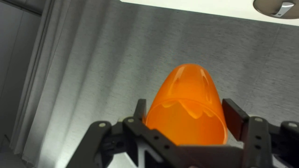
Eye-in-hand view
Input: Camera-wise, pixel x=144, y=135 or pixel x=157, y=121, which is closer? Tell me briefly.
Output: Going with pixel x=144, y=135.
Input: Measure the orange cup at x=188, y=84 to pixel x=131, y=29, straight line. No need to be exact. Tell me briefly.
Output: Somewhere around 115 centimetres.
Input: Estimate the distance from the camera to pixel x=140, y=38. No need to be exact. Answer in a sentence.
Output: Its depth is about 120 centimetres.
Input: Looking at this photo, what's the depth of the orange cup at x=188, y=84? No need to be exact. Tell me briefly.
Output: Around 15 centimetres.
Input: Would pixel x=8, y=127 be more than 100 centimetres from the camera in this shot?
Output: yes
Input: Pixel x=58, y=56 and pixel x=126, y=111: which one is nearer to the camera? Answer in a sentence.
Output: Pixel x=126, y=111 sits closer.
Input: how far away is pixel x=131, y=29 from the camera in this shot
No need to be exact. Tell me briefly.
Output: Close to 123 centimetres.
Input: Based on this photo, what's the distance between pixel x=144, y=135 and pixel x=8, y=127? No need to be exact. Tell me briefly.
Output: About 304 centimetres.
